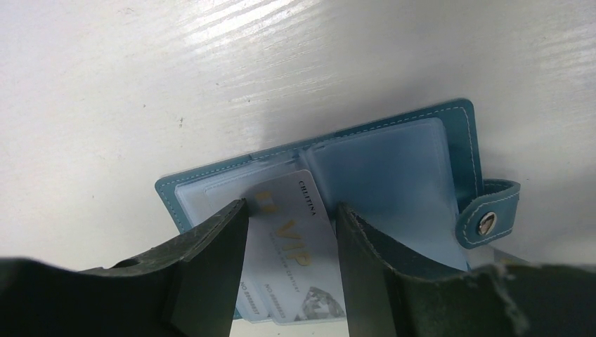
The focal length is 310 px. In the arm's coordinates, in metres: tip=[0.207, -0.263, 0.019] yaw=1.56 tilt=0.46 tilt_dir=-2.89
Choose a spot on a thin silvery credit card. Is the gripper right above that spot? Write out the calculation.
Thin silvery credit card: pixel (292, 262)
Going straight down, the gripper lands at: (292, 205)
Error right in the image ≈ 0.000 m
Error up in the image ≈ -0.033 m
Image right, in the arm's axes = (cos(yaw), sin(yaw)) = (cos(1.56), sin(1.56)) = (0.011, 1.000)
Image up, in the arm's axes = (-sin(yaw), cos(yaw)) = (-1.000, 0.011)
Move = error right × image right + error up × image up = 0.000 × (0.011, 1.000) + (-0.033) × (-1.000, 0.011) = (0.033, 0.000) m
New position = tip + move = (0.207, -0.263) + (0.033, 0.000) = (0.240, -0.263) m
Distance to move = √(0.033² + 0.000²) = 0.033 m
Lined up (within 0.02 m)? 0.033 ≥ 0.02, so no
